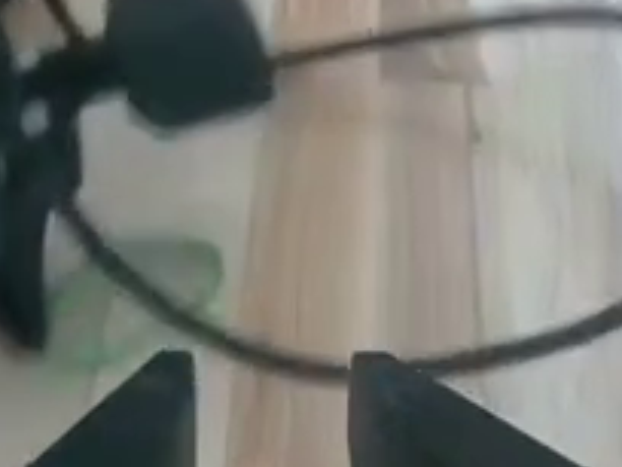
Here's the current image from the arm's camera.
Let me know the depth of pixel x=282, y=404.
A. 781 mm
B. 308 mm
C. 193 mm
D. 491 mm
B
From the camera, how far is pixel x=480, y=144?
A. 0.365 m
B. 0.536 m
A
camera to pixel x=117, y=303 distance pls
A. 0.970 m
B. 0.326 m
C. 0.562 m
B
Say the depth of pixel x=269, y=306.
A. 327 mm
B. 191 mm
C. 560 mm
A
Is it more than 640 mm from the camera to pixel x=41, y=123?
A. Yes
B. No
B
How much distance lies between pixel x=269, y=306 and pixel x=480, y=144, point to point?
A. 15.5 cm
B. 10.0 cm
B
